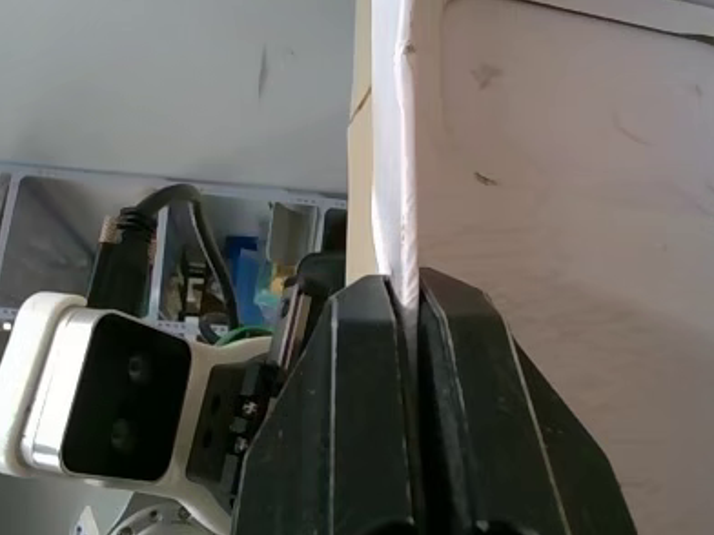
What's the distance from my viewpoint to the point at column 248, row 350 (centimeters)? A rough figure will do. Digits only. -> 22
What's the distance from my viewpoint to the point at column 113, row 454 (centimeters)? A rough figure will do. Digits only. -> 18
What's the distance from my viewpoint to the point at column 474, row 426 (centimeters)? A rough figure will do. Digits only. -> 6
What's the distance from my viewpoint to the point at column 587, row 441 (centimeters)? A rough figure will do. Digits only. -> 6
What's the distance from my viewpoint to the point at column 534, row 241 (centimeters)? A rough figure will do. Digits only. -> 12
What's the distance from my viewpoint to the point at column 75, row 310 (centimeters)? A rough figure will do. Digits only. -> 19
